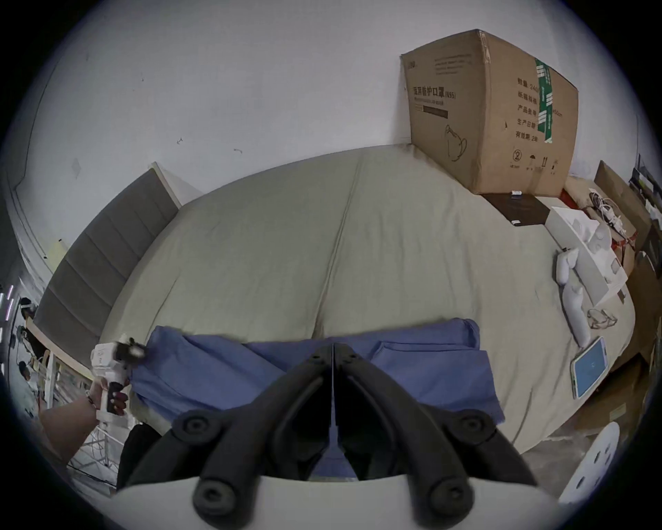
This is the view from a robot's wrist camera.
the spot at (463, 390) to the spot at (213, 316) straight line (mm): 449
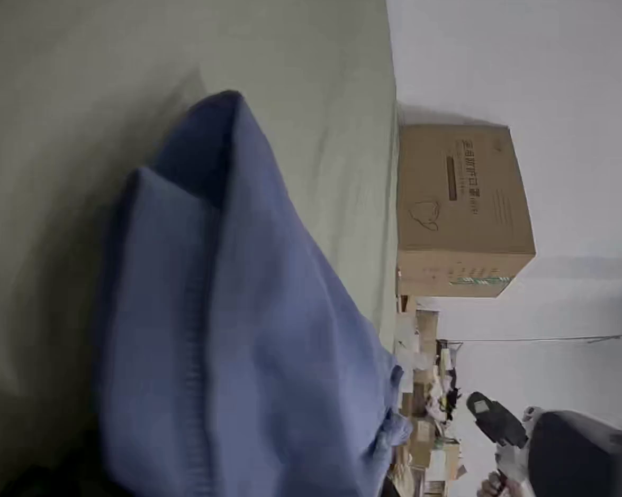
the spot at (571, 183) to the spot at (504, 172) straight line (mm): 574
